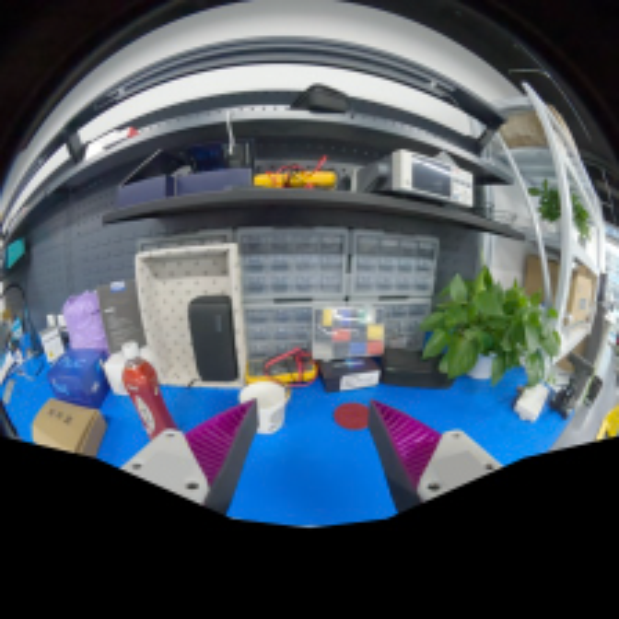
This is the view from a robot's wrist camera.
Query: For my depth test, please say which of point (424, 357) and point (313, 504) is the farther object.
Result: Point (424, 357).
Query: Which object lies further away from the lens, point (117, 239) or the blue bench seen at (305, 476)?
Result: Point (117, 239).
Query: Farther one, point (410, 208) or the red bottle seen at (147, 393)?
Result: Point (410, 208).
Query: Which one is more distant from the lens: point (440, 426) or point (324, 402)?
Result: Point (324, 402).
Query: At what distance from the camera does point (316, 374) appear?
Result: Approx. 63.2 centimeters.
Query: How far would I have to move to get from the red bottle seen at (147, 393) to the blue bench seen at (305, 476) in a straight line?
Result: Approx. 29.7 centimeters.
